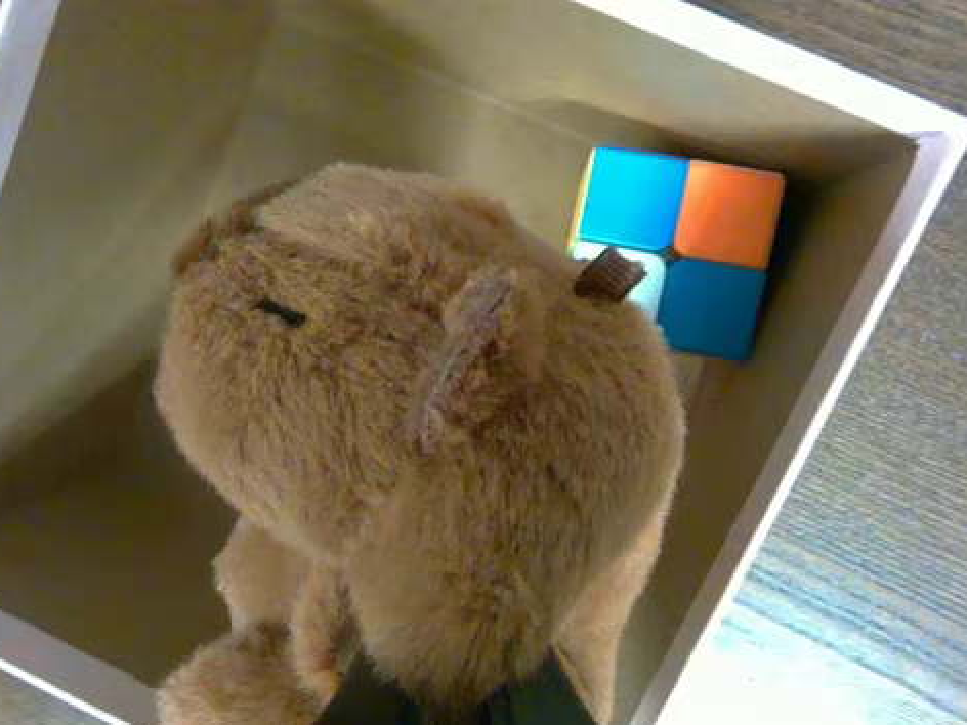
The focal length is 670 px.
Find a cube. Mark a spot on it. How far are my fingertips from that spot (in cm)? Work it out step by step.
Where the fingertips would meet: at (453, 610), depth ≈ 9.5 cm
Cube: at (713, 289), depth ≈ 17.4 cm
Ahead = object depth - fingertip depth = 17.4 - 9.5 = 7.9 cm
Right of the fingertips ≈ 6.8 cm
Down from the fingertips ≈ -5.5 cm
Distance = √(ahead² + right² + down²) = √(7.9² + 6.8² + (-5.5)²) = 11.8 cm
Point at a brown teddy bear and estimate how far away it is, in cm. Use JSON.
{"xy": [416, 398], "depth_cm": 7.7}
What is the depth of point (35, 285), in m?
0.175
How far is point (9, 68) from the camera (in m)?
0.143
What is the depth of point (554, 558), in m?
0.075
